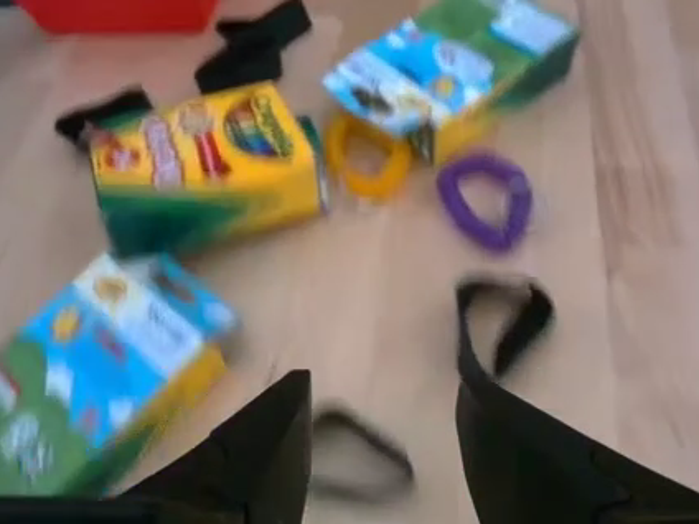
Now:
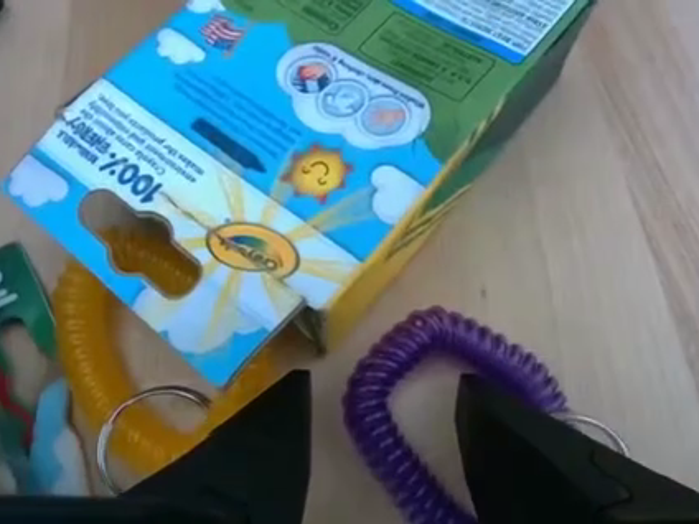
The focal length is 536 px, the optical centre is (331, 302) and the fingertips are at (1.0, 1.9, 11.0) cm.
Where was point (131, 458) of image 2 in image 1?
[352, 187]
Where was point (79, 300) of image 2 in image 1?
[337, 129]
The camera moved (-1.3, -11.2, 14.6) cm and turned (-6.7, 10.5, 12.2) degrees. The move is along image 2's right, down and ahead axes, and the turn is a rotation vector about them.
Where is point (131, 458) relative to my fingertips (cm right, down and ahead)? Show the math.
Same point in image 1: (352, 187)
Lens distortion: small
With the camera's turn undone = (352, 187) rotated by (6.7, -10.5, -12.2) degrees = (220, 126)
Disparity in y = 126 − 458 = -332 px
Pixels from centre = 126 − 302 = -176 px
Depth = (focal length × move down − pixels from centre × move ahead) ÷ disparity = (536 × (-11.2) − (-176) × 14.6) ÷ (-332) = (-6003.2 − (-2569.6)) ÷ (-332) = -3433.6 ÷ (-332) = 10.3 cm
Right of the camera = (x − centre x) × depth ÷ focal length = (131 − 331) × 10.3 ÷ 536 = -3.8 cm
Down from the camera = (y − centre y) × depth ÷ focal length = (458 − 302) × 10.3 ÷ 536 = 3.0 cm
Offset = (right, down, depth) − fingertips = (-3.8, 3.0, 10.3) − (1.0, 1.9, 11.0) = (-4.8, 1.1, -0.7) cm
Between the fingers? maybe
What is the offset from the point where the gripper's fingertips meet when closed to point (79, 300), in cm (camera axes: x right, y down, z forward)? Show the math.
Same point in image 1: (337, 129)
Lens distortion: small
With the camera's turn undone = (337, 129) rotated by (6.7, -10.5, -12.2) degrees = (190, 66)
Disparity in y = 66 − 300 = -234 px
Pixels from centre = 66 − 302 = -236 px
Depth = (focal length × move down − pixels from centre × move ahead) ÷ disparity = (536 × (-11.2) − (-236) × 14.6) ÷ (-234) = (-6003.2 − (-3445.6)) ÷ (-234) = -2557.6 ÷ (-234) = 10.9 cm
Right of the camera = (x − centre x) × depth ÷ focal length = (79 − 331) × 10.9 ÷ 536 = -5.1 cm
Down from the camera = (y − centre y) × depth ÷ focal length = (300 − 302) × 10.9 ÷ 536 = 0.0 cm
Offset = (right, down, depth) − fingertips = (-5.1, 0.0, 10.9) − (1.0, 1.9, 11.0) = (-6.1, -1.9, -0.1) cm
Between the fingers? no
